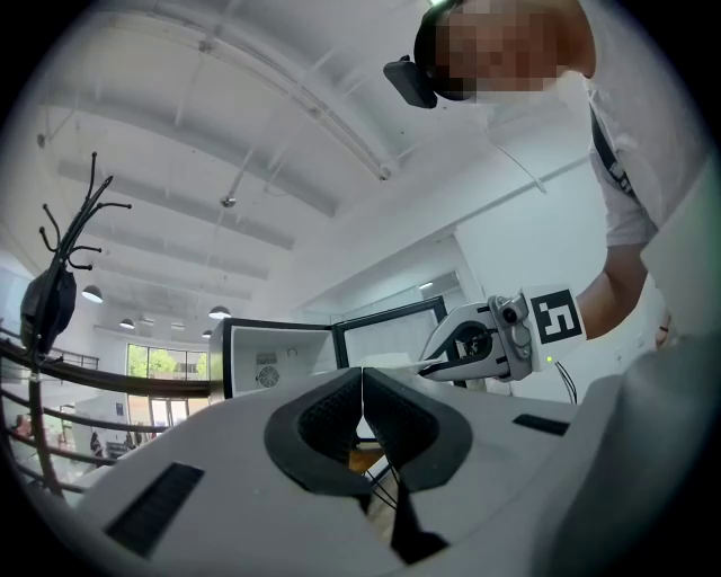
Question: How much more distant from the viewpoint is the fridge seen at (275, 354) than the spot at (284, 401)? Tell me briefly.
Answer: I'd say 62.6cm.

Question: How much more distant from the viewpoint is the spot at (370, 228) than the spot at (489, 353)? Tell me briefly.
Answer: I'd say 255.3cm.

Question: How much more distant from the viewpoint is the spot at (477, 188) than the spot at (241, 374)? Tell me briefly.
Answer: I'd say 116.3cm.

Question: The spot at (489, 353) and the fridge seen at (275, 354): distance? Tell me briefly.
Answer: Just about 78.2cm.

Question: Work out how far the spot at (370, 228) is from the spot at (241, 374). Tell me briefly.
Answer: Around 261.4cm.

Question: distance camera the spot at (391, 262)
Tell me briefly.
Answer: I'd say 267.2cm.

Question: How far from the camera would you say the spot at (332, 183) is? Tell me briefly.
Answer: Approximately 274.2cm.

